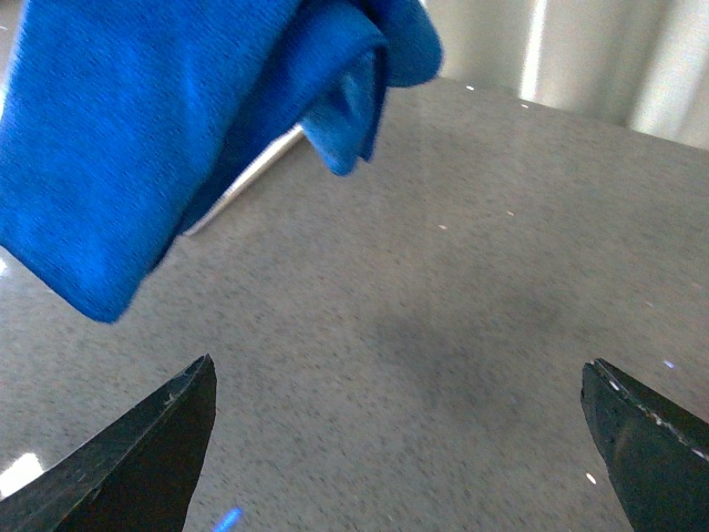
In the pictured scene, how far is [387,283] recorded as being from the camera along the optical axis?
0.427 meters

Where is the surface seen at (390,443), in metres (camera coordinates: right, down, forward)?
(0.027, 0.129, 0.330)

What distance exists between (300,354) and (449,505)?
17.0 centimetres

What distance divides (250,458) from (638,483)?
0.307 metres

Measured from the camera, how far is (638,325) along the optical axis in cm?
35.4

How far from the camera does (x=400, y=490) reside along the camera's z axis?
0.308 meters

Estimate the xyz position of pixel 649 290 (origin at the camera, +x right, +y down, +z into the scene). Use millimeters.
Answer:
(251, 16, 372)

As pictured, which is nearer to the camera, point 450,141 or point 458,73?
point 450,141

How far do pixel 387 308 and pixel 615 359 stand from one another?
0.189m

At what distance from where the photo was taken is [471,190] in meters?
0.489

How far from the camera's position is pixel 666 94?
1.502 ft

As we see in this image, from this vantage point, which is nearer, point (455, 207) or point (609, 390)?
point (609, 390)

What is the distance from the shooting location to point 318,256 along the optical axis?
46.5 centimetres

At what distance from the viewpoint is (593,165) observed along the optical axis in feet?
1.578

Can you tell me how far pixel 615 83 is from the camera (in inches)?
20.13

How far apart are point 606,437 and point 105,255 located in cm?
16.2
